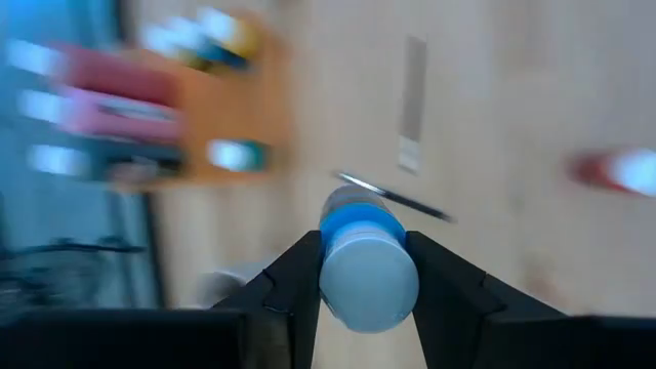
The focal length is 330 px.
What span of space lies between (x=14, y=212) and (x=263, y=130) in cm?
245.8

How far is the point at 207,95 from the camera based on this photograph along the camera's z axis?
0.45m

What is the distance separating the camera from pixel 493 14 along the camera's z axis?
1.065 ft

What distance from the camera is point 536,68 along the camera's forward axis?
1.034 feet

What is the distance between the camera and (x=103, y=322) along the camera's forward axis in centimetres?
3.5

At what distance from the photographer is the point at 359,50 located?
14.76 inches

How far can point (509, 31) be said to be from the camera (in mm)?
321

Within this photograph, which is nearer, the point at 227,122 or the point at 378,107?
the point at 378,107

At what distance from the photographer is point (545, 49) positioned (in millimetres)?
311

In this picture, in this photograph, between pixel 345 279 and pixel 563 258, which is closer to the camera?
pixel 345 279

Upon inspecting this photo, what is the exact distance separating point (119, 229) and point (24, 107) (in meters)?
0.98

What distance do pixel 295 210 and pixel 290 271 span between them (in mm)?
345

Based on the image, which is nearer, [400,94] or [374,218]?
[374,218]

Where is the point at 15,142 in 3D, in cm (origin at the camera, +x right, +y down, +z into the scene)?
(-188.2, -26.8, 196.3)

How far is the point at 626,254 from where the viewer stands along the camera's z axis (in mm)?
301

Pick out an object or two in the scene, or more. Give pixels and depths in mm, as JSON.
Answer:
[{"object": "blue pot", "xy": [366, 263], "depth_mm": 89}]

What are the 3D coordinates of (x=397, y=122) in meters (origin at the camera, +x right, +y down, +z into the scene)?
(0.073, -0.072, 0.366)

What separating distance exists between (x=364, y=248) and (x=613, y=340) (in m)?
0.06
